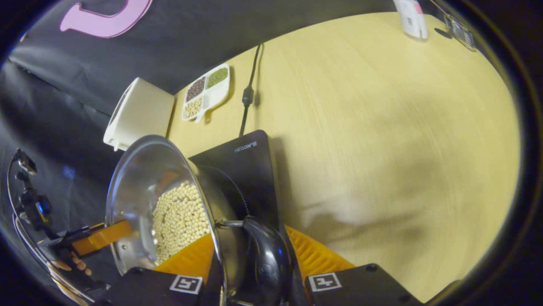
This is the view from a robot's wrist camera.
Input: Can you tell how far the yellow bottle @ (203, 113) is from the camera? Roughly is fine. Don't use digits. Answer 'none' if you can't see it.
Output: none
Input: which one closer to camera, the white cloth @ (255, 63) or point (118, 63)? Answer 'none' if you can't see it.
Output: none
Input: Give the pixel coordinates of the pot. Answer 'none' if you can't see it.
Output: (138, 185)
Input: How do point (183, 143) and point (396, 96) compare, which is closer to the camera?
Output: point (396, 96)
Input: From this vantage point, how far off is the cooktop @ (248, 168)? Roughly is fine. Don't use digits. Answer 'none' if you can't see it.
Output: twenty-one centimetres
